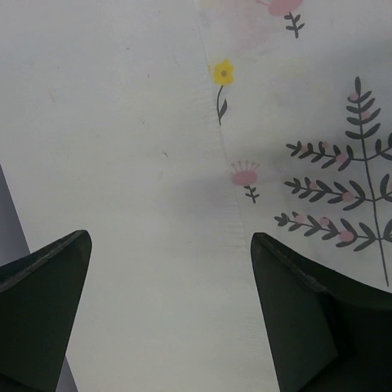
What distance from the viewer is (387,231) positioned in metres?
0.18

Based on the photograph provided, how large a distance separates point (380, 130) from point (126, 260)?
209 mm

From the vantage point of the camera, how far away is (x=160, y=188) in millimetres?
238

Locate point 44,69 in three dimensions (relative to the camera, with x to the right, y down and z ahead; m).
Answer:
(-0.122, -0.102, 0.252)

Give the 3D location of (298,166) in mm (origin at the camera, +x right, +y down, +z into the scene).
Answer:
(60, -18, 191)

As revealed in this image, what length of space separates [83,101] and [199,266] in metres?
0.16

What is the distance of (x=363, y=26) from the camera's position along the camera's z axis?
0.522ft

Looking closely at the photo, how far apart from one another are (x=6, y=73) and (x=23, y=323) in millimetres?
263

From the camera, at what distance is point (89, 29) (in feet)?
0.74

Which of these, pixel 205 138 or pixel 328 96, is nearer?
pixel 328 96

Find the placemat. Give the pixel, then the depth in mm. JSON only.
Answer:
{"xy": [316, 163], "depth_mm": 186}

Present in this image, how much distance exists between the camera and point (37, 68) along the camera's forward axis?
255mm

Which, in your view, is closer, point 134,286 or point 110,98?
point 110,98

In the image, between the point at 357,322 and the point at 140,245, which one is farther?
the point at 140,245

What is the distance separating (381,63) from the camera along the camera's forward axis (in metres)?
0.16

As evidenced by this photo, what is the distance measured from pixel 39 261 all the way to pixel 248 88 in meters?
0.15

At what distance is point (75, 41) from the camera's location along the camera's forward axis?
0.23m

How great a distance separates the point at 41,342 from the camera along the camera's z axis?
0.318 ft
